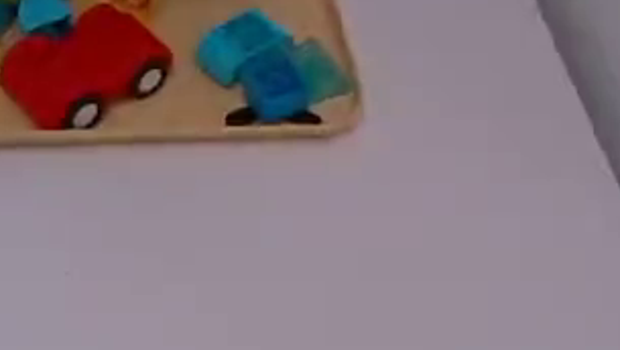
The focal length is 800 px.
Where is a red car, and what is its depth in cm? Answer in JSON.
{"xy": [64, 80], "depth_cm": 46.1}
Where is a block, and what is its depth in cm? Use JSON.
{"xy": [226, 45], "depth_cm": 50.9}
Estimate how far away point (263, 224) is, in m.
0.46
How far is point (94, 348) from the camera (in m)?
0.40
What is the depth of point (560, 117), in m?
0.56
